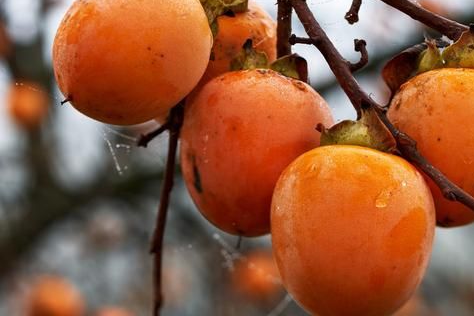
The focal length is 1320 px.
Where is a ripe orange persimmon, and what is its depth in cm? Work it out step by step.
Pixel: (246, 143)
Edges: (208, 219), (280, 75)
Apparent size = √((280 − 208)² + (219 − 75)²) = 161 px
Physical size ≈ 6.9 cm
Depth = focal length × physical size / apparent size = 1320 × 6.9 / 161 = 56.6 cm
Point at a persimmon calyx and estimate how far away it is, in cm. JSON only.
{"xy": [447, 58], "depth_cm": 57.8}
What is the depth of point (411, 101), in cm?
55.8
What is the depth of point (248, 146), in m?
0.56
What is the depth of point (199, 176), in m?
0.57
